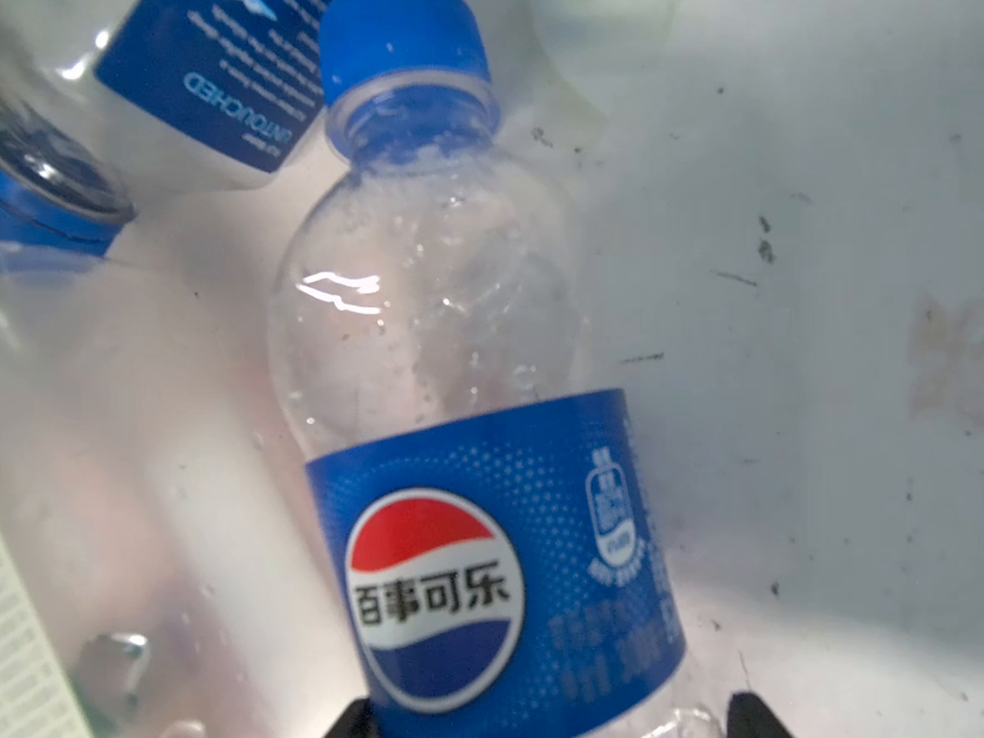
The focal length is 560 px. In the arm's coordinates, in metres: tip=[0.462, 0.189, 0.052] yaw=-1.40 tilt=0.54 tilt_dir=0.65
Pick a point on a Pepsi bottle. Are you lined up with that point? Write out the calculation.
Pepsi bottle: at (569, 628)
Spot straight below the gripper: (582, 643)
Offset right in the picture: about 0.010 m (measured parallel to the ground, though from here the point appears left of the landing spot)
Offset up in the picture: about 0.023 m
Picture right, in the arm's axes = (cos(yaw), sin(yaw)) = (cos(-1.40), sin(-1.40)) = (0.170, -0.985)
Picture up, in the arm's axes = (-sin(yaw), cos(yaw)) = (0.985, 0.170)
Move = offset right * picture right + offset up * picture up = 0.010 * (0.170, -0.985) + 0.023 * (0.985, 0.170) = (0.024, -0.006) m
Target = tip + move = (0.462, 0.189) + (0.024, -0.006) = (0.486, 0.183) m
Length of the move = sqrt(0.024^2 + (-0.006)^2) = 0.025 m
Lined up (within 0.02 m)? 0.025 >= 0.02, so no
